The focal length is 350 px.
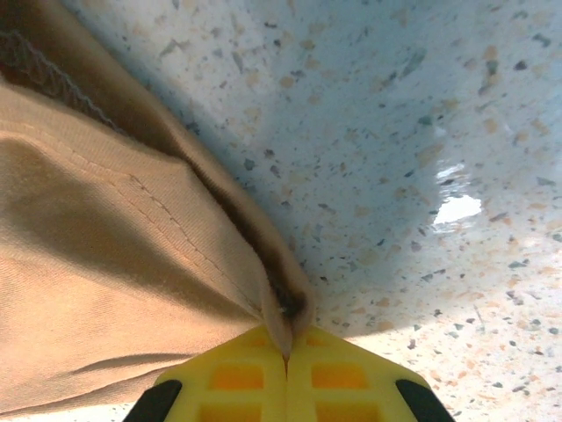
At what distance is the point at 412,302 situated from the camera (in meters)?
0.084

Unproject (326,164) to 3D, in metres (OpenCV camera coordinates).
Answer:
(0.009, -0.010, 0.067)

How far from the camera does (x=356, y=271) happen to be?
8.0cm

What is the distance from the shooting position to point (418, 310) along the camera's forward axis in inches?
3.34

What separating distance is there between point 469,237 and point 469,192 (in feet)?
0.036

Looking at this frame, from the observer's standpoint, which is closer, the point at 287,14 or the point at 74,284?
the point at 287,14

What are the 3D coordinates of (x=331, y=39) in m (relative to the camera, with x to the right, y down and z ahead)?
(0.008, -0.029, 0.056)

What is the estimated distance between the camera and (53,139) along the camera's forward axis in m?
0.067

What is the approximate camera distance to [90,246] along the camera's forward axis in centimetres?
8.1

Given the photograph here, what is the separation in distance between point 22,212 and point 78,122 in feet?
0.093

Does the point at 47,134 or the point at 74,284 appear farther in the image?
the point at 74,284

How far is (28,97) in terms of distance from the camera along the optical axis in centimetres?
6.3

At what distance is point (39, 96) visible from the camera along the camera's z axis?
6.4cm

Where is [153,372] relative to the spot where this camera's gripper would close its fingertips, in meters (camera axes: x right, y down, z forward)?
(-0.042, 0.015, 0.015)

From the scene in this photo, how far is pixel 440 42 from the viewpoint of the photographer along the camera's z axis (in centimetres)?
5.4

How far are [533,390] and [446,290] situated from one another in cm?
4.7

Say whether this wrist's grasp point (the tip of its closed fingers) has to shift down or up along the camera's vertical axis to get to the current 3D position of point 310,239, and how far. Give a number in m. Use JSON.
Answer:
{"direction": "up", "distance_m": 0.029}

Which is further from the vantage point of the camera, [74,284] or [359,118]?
[74,284]

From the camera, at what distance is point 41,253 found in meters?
0.080

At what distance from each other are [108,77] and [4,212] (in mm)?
41

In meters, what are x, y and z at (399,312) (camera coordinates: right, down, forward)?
(0.029, 0.025, 0.086)

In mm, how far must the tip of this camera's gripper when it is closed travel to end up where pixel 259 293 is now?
21

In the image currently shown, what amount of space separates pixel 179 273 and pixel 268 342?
2.7 cm

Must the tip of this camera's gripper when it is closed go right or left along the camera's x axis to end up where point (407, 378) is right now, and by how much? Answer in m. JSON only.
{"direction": "right", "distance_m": 0.021}
